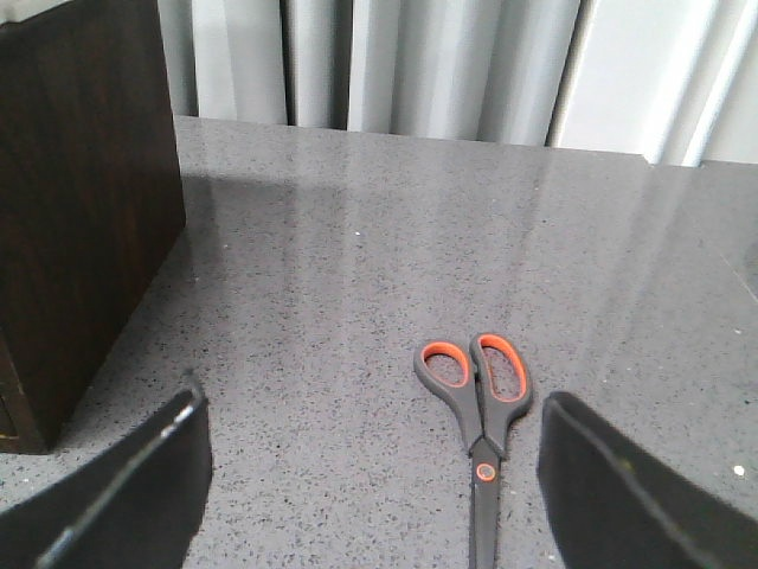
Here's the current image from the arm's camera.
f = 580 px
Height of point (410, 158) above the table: 0.0 inches
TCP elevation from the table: 7.5 inches
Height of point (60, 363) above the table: 1.6 inches
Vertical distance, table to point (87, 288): 2.4 inches
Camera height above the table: 11.2 inches
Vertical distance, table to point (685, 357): 0.0 inches
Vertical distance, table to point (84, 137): 5.6 inches
